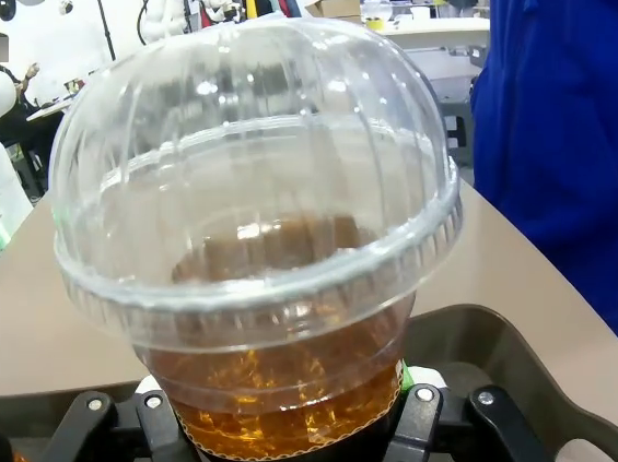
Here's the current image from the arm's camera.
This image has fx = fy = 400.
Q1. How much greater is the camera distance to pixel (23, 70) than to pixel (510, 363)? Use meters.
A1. 1.99 metres.

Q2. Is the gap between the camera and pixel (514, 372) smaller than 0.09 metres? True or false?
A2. False.

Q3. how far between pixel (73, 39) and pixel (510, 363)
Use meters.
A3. 2.86 metres.

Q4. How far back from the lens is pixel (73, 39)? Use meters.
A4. 2.09 metres.

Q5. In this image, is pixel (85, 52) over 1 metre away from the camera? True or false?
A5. True.

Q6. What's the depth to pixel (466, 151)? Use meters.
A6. 2.26 metres.

